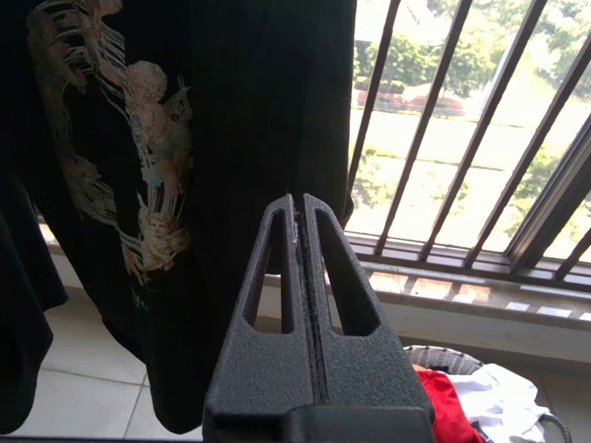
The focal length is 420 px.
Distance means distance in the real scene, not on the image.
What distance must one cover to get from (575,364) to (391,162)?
0.929 metres

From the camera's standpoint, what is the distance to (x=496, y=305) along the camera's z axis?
1249 millimetres

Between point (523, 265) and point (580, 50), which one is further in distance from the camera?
point (523, 265)

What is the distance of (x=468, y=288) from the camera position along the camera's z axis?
1291 millimetres

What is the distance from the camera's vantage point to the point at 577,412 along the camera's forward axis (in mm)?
1333

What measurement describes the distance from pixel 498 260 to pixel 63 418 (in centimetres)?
134.7

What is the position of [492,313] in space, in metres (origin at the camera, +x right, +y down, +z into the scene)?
(0.561, 0.264, 1.253)

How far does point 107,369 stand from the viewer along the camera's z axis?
4.064ft

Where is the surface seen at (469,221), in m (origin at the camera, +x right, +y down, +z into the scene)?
(0.485, 0.001, 1.232)

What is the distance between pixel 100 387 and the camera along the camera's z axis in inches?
47.16

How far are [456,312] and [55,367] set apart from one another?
121.8 cm

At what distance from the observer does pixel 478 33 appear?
2.931 feet

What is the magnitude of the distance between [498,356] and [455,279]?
0.342 meters

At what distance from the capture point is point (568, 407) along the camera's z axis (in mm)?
1345

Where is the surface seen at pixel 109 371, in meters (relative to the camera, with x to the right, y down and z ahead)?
(-0.575, 0.462, 1.236)

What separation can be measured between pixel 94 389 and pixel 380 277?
91.6 centimetres

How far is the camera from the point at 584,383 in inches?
55.71

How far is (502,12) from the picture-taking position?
86.5cm

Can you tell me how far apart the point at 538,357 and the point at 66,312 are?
1.552m

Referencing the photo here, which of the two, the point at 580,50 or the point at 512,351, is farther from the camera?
the point at 512,351

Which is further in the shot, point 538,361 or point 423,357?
point 538,361
